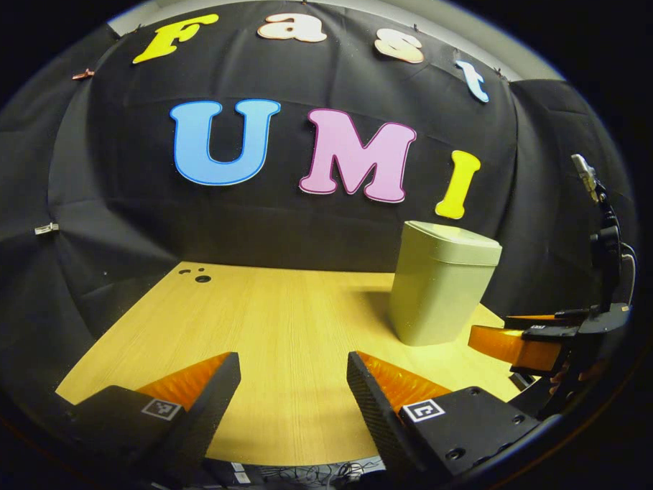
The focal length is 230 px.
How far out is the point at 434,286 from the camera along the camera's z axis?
1.423ft

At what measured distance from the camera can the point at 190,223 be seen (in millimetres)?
686

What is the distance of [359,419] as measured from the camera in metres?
0.268

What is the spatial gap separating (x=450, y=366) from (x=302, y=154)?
30.02 inches

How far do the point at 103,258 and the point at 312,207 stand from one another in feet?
2.574

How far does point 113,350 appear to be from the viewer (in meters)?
0.272

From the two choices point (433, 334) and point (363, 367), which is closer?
point (363, 367)

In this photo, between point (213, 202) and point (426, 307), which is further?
point (213, 202)

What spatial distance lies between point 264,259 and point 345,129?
22.74 inches

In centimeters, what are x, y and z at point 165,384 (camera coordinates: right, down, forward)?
(-8.1, 8.4, 7.6)

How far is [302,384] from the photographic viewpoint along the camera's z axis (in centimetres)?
34.3

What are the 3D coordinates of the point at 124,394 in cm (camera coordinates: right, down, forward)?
(-8.6, 7.6, 5.0)

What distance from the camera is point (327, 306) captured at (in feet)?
2.102

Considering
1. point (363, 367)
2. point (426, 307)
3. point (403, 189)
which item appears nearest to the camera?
point (363, 367)

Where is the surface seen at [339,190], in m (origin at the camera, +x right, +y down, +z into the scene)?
(0.045, -0.198, 0.723)

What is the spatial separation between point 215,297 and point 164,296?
163 mm

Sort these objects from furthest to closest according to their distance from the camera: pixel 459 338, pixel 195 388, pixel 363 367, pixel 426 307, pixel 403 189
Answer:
pixel 403 189
pixel 459 338
pixel 426 307
pixel 363 367
pixel 195 388

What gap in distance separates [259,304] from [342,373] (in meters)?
0.322

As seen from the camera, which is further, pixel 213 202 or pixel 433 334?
pixel 213 202

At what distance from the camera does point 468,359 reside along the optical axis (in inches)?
16.26

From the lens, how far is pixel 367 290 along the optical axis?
772mm

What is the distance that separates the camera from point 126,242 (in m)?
0.598

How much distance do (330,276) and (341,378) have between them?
1.673 ft
